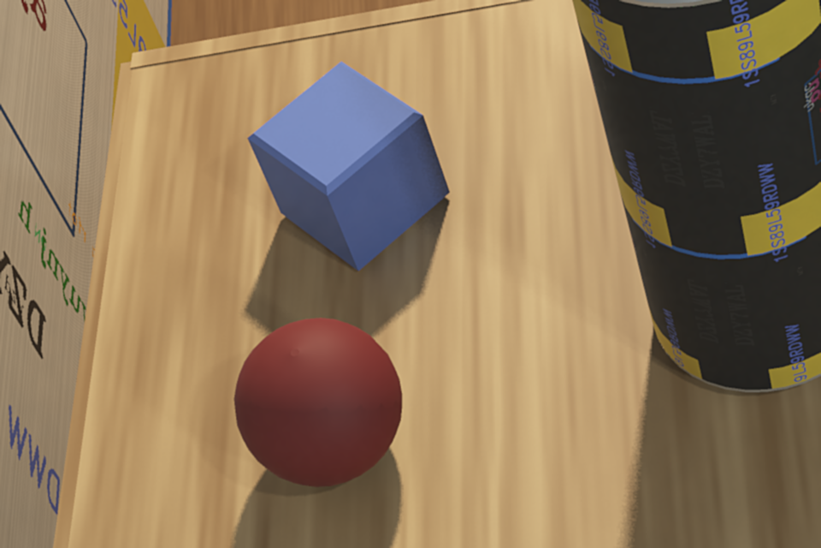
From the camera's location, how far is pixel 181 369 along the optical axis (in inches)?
20.81

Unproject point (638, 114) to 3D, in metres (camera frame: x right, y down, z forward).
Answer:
(0.046, -0.032, 0.413)

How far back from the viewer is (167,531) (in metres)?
0.50

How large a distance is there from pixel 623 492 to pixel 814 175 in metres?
0.09

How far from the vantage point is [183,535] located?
0.49 meters

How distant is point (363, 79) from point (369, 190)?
0.03 metres

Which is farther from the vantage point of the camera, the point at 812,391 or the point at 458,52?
the point at 458,52

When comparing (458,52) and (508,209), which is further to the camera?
(458,52)

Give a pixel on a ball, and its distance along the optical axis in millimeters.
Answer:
(318, 402), 465 millimeters

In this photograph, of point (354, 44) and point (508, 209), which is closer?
point (508, 209)

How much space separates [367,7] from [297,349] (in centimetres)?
72.6

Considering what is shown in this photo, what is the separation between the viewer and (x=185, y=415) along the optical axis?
20.42 inches

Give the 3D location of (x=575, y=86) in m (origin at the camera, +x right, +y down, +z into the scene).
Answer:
(0.045, -0.051, 0.558)

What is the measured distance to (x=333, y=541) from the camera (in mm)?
484

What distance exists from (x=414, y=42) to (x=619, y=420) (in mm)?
149

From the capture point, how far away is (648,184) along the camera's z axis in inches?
16.97

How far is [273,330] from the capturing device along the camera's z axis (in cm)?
52.9

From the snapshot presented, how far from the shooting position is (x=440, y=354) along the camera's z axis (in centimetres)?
51.1
